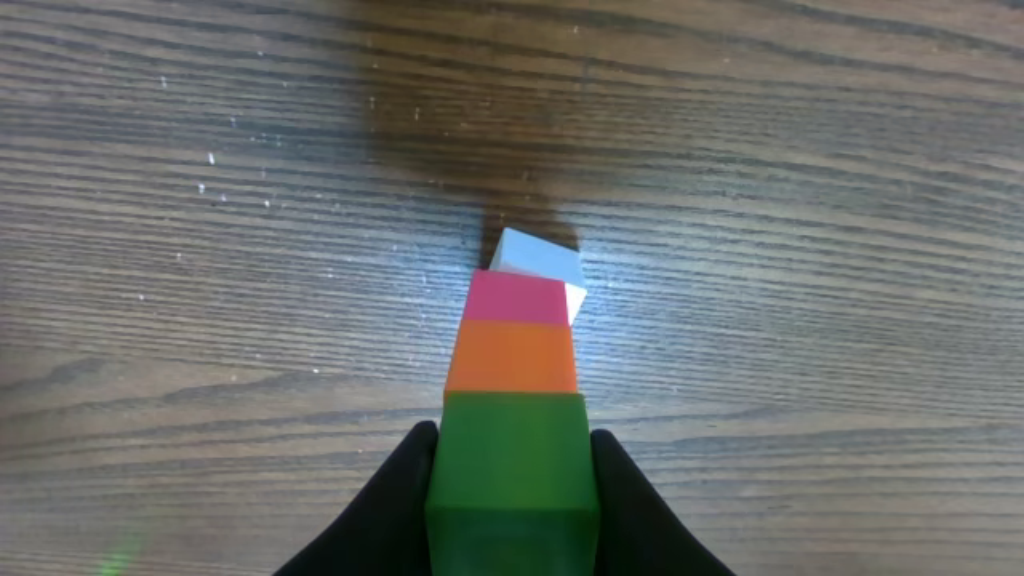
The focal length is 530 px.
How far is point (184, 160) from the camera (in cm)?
16.0
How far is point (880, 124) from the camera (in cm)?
14.8
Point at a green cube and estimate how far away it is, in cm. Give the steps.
Pixel: (514, 517)
Edges: (431, 484), (594, 484)
Apparent size = 594 - 431 = 163 px
True size ~ 2.5 cm
Distance = focal length * true size / apparent size = 530 * 2.5 / 163 = 8.1 cm
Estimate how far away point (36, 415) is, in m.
0.21
